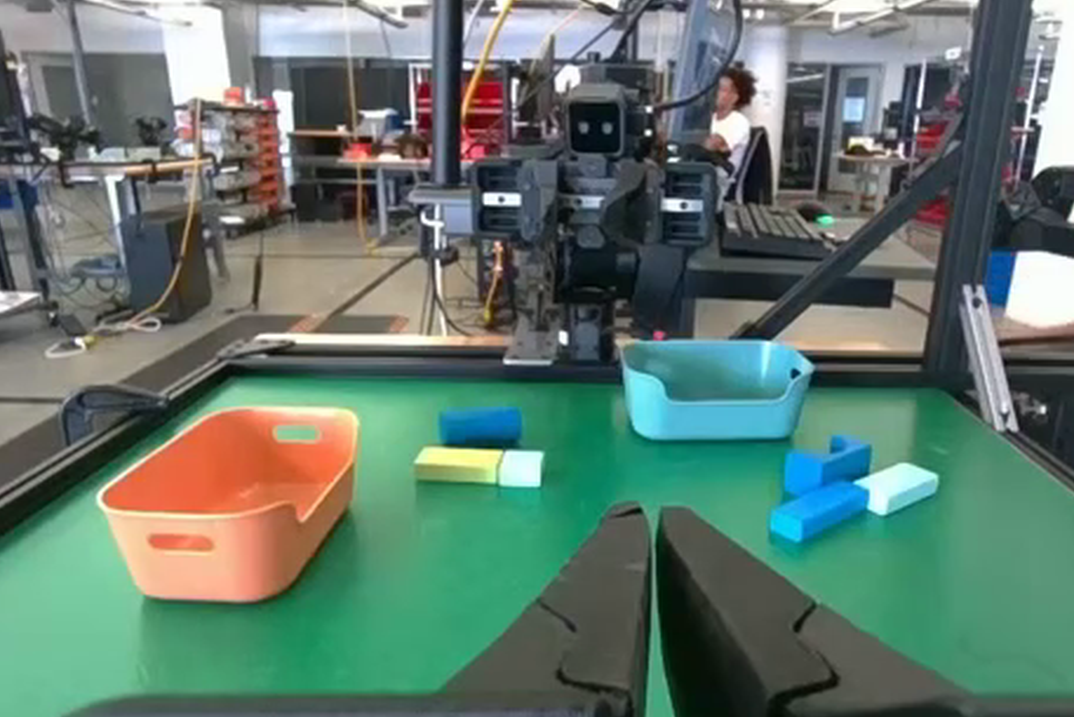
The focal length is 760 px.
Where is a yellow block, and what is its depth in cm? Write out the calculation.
Pixel: (445, 464)
Opposite edges: (414, 463), (496, 467)
Span in pixels = sqrt((496 - 414)^2 + (467 - 463)^2) = 82 px
Actual span ≈ 6.3 cm
Distance from the camera = focal length * actual span / span in pixels = 760 * 6.3 / 82 = 58.4 cm
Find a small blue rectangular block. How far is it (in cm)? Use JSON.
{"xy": [804, 464], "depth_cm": 58.8}
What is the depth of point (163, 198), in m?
4.291
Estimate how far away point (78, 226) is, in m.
4.374
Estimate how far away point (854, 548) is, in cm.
51.5
